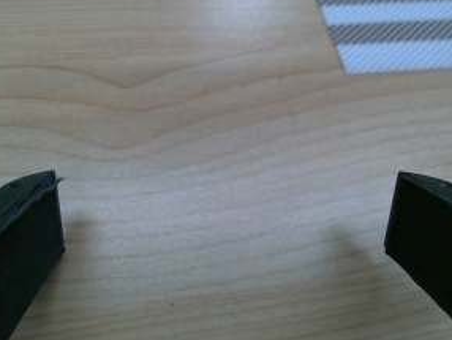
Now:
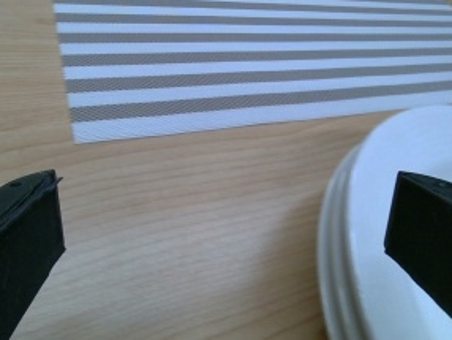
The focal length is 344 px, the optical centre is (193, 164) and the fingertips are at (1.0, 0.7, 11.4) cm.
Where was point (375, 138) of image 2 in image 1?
out of view
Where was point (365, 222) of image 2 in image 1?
out of view
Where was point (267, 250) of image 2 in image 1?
out of view
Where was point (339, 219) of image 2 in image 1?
out of view
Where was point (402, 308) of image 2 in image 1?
out of view
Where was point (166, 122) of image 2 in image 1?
out of view
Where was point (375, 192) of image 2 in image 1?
out of view
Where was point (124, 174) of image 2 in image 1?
[420, 120]
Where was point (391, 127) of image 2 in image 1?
out of view
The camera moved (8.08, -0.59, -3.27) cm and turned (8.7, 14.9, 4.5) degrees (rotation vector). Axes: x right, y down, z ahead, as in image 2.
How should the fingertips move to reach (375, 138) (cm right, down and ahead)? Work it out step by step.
Same point in image 1: out of view, so can't triangulate
Estimated depth ~ 14.8 cm
Right of the camera = (x - centre x) * depth / focal length = (375 - 193) * 14.8 / 344 = 7.8 cm
Down from the camera = (y - centre y) * depth / focal length = (138 - 164) * 14.8 / 344 = -1.1 cm
From the fingertips = (right, down, depth) - fingertips = (7.8, -1.1, 14.8) - (1.0, 0.7, 11.4) = (6.8, -1.8, 3.4) cm
Between the fingers? no
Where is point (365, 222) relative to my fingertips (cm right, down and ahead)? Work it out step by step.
Same point in image 1: out of view, so can't triangulate
Estimated depth ~ 12.3 cm
Right of the camera = (x - centre x) * depth / focal length = (365 - 193) * 12.3 / 344 = 6.1 cm
Down from the camera = (y - centre y) * depth / focal length = (222 - 164) * 12.3 / 344 = 2.1 cm
From the fingertips = (right, down, depth) - fingertips = (6.1, 2.1, 12.3) - (1.0, 0.7, 11.4) = (5.1, 1.4, 0.9) cm
Between the fingers? no
